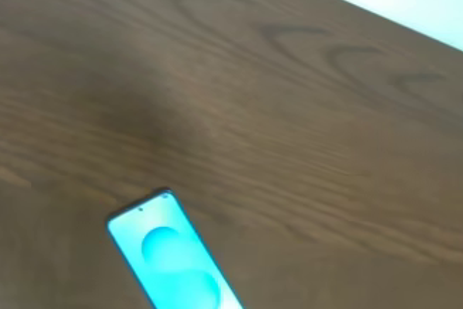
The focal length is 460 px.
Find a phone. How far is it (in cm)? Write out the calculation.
Position in the image: (183, 282)
Opposite edges: (146, 293), (209, 255)
Apparent size = sqrt((209 - 146)**2 + (293 - 255)**2) = 74 px
Real size ~ 6.5 cm
Depth = focal length * real size / apparent size = 460 * 6.5 / 74 = 40.4 cm
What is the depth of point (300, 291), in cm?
46.3
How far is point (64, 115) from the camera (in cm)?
41.7
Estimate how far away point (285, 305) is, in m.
0.451
